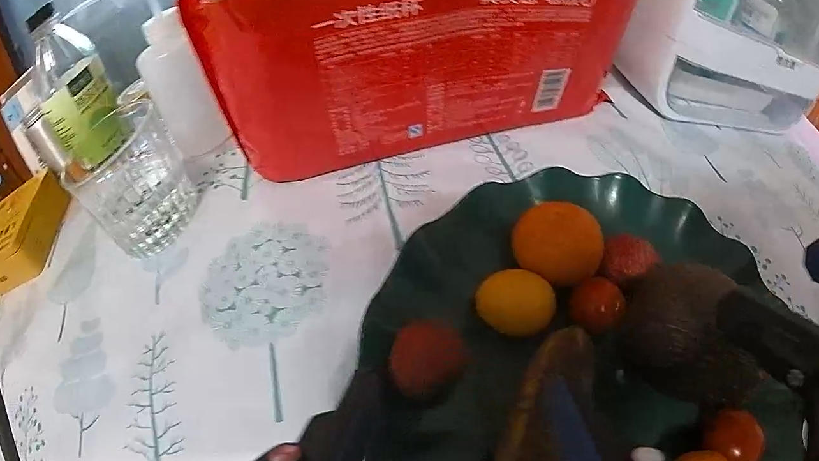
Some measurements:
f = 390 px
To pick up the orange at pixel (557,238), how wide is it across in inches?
~1.8 inches
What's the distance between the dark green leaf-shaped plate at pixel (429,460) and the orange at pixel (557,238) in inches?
~4.6 inches
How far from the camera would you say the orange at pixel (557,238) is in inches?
~7.2 inches
